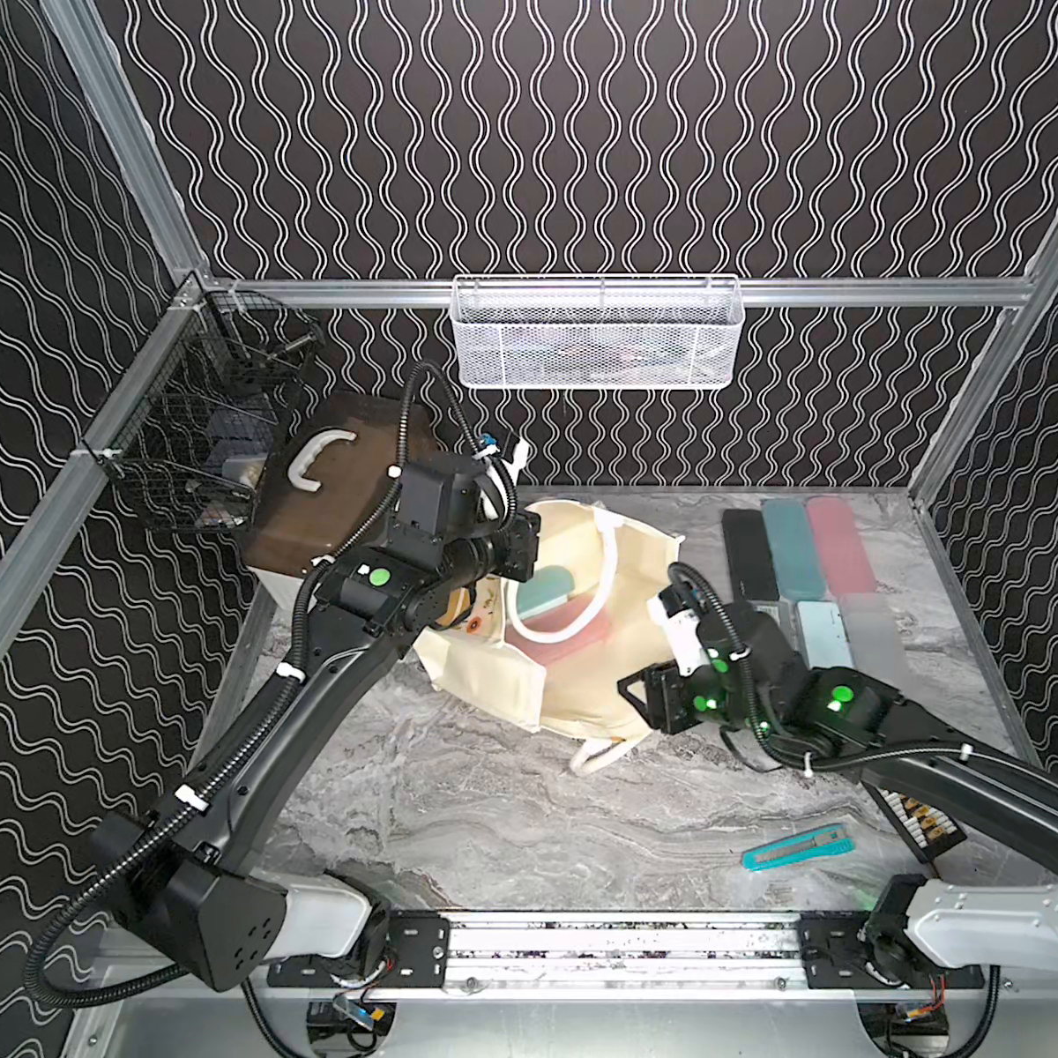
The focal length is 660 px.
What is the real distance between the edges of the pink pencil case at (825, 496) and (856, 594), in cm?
20.4
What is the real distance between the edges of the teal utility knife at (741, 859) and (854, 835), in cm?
14.7
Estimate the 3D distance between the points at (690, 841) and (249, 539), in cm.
73.3
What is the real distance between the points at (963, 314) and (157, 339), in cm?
114.3
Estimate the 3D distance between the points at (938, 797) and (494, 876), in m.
0.54
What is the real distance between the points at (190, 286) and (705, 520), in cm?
86.7
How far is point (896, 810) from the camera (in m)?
0.85
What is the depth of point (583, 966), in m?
0.75
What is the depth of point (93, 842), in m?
0.40
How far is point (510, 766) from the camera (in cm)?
90.0
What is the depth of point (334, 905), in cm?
59.8
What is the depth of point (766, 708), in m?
0.56
